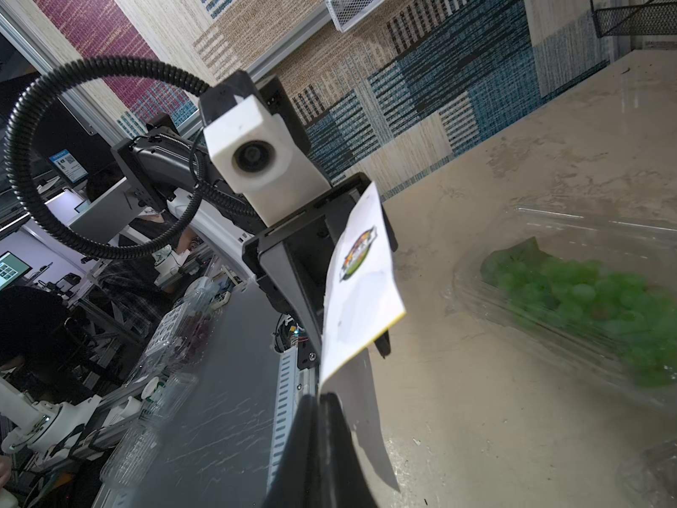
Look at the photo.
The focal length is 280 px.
depth reading for the spot at pixel column 383, row 244 (cm) = 11.5
the spot at pixel column 518, row 464 observed depth (cm) = 28.0
distance from the spot at pixel column 189, row 338 to the spot at pixel column 518, row 464 (cm) = 68.5
the spot at pixel column 226, row 315 camera range (cm) = 79.4
deeper object, the spot at pixel column 605, row 403 vs the spot at pixel column 189, row 338 = spot at pixel column 189, row 338
closer one (the spot at pixel column 411, row 18, the spot at pixel column 508, row 450) = spot at pixel column 508, row 450
distance the spot at pixel column 508, row 450 to the spot at pixel column 605, row 403 (cm) = 9.4
